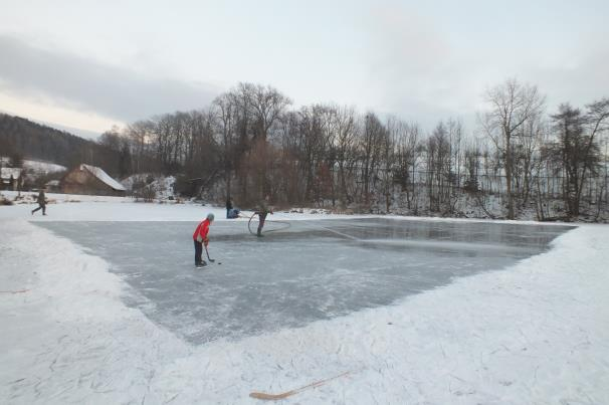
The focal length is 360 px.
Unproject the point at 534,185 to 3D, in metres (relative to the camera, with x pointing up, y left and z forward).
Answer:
(2.11, -28.40, 44.72)

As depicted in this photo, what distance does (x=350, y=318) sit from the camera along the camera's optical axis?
511 cm

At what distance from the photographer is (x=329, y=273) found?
7957 mm

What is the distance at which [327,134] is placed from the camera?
162 feet

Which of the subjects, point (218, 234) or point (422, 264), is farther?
point (218, 234)

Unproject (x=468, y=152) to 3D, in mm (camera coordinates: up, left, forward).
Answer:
(6767, -22128, 48688)

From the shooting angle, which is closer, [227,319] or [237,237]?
[227,319]

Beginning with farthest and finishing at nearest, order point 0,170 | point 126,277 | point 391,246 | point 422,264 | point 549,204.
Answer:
point 0,170
point 549,204
point 391,246
point 422,264
point 126,277

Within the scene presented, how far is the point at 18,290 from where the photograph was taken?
603 centimetres

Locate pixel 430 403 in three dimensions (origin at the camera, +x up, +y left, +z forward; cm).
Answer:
(-168, -106, 303)

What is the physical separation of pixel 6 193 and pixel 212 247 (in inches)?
1820

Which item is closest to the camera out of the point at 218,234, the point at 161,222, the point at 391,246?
the point at 391,246

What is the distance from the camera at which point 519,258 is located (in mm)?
10320

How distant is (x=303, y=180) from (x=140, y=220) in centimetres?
2377

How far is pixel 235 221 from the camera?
23.2 metres

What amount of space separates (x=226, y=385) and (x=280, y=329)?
147cm

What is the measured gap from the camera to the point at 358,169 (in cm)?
4944

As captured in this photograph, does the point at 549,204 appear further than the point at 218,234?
Yes

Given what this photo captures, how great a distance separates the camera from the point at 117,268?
7863mm

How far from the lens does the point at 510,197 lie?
3562 cm

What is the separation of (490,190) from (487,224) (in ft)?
71.5

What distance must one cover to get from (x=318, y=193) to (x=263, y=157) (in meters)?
9.13

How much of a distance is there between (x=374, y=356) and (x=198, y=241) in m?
5.59
